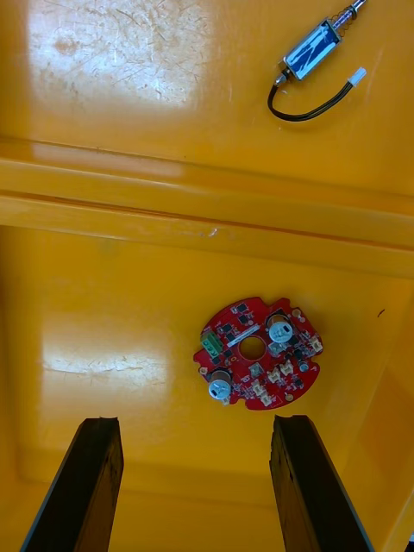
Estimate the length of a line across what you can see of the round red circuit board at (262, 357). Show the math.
Physical size ~ 9.0 cm
Edges: (225, 308), (293, 399)
Size in the image = sqrt((293 - 225)**2 + (399 - 308)**2) = 114 px
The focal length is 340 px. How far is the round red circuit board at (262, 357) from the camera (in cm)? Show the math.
Depth = focal length * physical size / size in the image = 340 * 9.0 / 114 = 26.8 cm
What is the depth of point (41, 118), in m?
0.210
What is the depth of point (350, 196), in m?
0.200
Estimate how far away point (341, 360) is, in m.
0.266
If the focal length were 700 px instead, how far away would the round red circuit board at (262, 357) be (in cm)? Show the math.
Depth = focal length * physical size / size in the image = 700 * 9.0 / 114 = 55.3 cm
